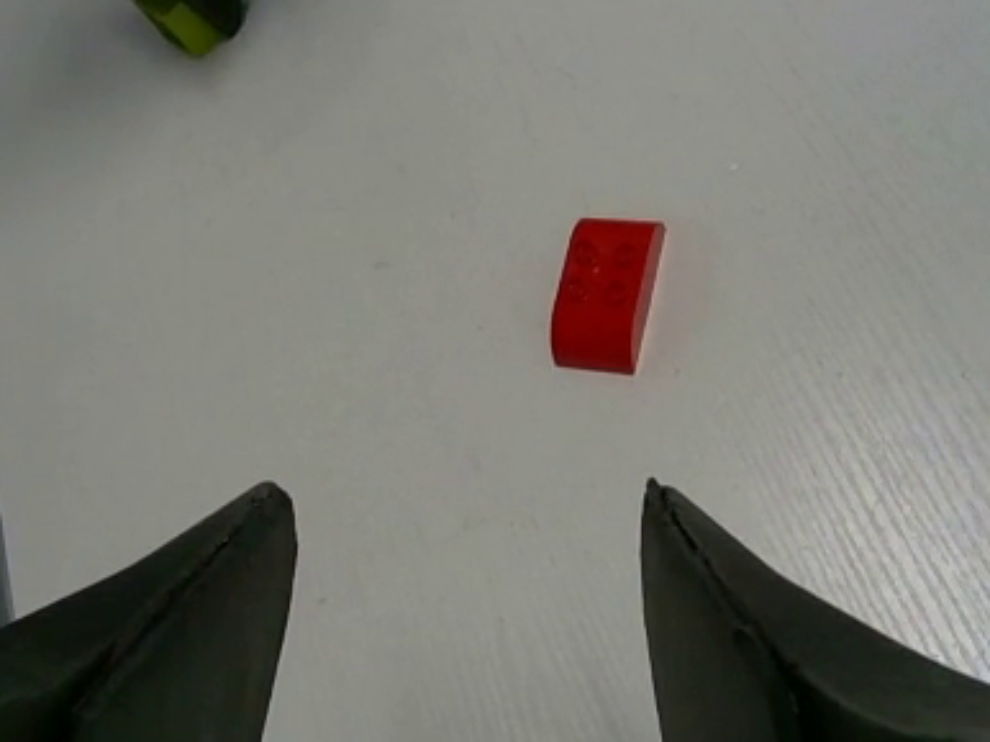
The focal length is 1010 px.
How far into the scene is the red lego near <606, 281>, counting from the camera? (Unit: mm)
Around 377 mm

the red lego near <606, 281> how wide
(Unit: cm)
Around 3.4 cm

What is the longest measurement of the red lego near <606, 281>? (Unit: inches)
Around 2.3 in

